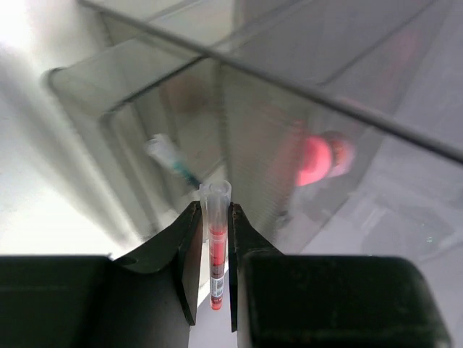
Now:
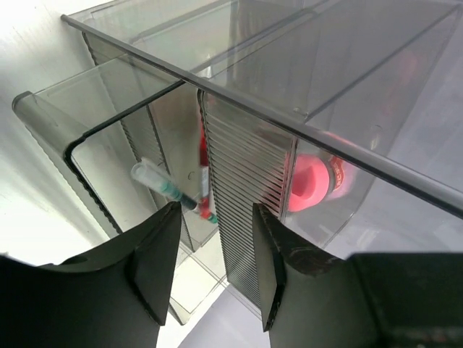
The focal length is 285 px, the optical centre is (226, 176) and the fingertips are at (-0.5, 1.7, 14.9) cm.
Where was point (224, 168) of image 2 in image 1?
[239, 140]
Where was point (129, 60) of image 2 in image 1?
[146, 39]
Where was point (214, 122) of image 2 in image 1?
[231, 96]
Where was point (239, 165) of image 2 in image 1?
[252, 137]
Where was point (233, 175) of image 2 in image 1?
[247, 147]
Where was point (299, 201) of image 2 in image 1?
[304, 176]
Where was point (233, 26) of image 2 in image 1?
[235, 10]
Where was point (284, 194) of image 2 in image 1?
[294, 165]
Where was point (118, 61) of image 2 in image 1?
[135, 40]
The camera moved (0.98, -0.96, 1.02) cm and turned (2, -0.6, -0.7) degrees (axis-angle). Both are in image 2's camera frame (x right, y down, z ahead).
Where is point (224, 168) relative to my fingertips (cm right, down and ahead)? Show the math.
In image 1: (239, 140)
Lens distortion: small
Without the rotation = (239, 140) rotated by (-2, 0.6, 0.7) degrees = (242, 150)
Shift in x = 242 − 224 = 18 px
Pixels from centre = 242 − 226 = 16 px
Depth = (focal length × move right − pixels from centre × move ahead) / shift = (285 × 0.98 − 16 × 1.02) / 18 = (279.3 − 16.32) / 18 = 262.98 / 18 = 14.6 cm
Right of the camera = (x − centre x) × depth / focal length = (224 − 226) × 14.6 / 285 = -0.1 cm
Down from the camera = (y − centre y) × depth / focal length = (168 − 176) × 14.6 / 285 = -0.4 cm
Offset = (right, down, depth) − fingertips = (-0.1, -0.4, 14.6) − (-0.5, 1.7, 14.9) = (0.4, -2.1, -0.3) cm
Is that point where the fingertips would close? maybe
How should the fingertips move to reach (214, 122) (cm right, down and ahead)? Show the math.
In image 1: (231, 96)
Lens distortion: small
Without the rotation = (231, 96) rotated by (-2, 0.6, 0.7) degrees = (235, 107)
Shift in x = 235 − 214 = 21 px
Pixels from centre = 235 − 226 = 9 px
Depth = (focal length × move right − pixels from centre × move ahead) / shift = (285 × 0.98 − 9 × 1.02) / 21 = (279.3 − 9.18) / 21 = 270.12 / 21 = 12.9 cm
Right of the camera = (x − centre x) × depth / focal length = (214 − 226) × 12.9 / 285 = -0.5 cm
Down from the camera = (y − centre y) × depth / focal length = (122 − 176) × 12.9 / 285 = -2.4 cm
Offset = (right, down, depth) − fingertips = (-0.5, -2.4, 12.9) − (-0.5, 1.7, 14.9) = (0.0, -4.1, -2.0) cm
Is that point where the fingertips would close? no
